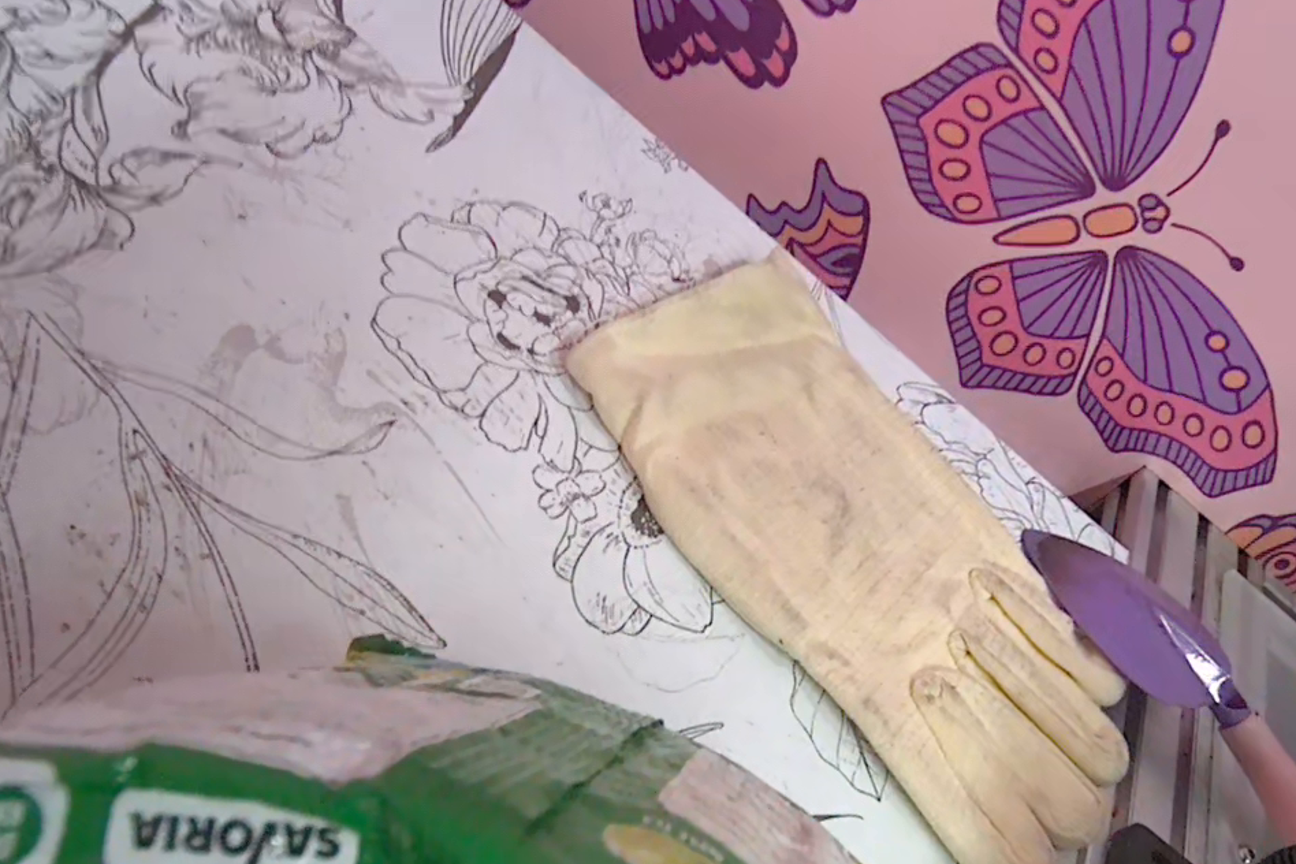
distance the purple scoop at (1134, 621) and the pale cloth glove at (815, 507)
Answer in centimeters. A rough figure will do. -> They're about 15 cm apart.
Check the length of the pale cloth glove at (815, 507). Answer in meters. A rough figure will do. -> I'd put the pale cloth glove at (815, 507) at 0.24 m.
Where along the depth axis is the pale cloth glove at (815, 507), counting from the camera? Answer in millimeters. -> 350 mm or so.
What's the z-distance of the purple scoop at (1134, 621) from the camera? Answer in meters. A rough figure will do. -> That's 0.39 m.
